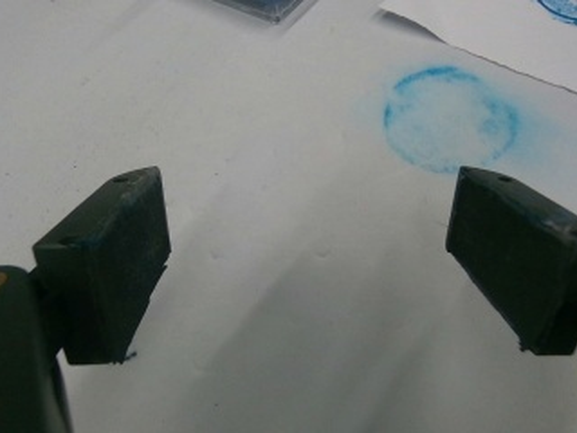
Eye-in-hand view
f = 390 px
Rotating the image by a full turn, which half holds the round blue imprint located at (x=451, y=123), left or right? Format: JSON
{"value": "right"}

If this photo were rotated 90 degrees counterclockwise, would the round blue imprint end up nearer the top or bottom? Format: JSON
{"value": "top"}

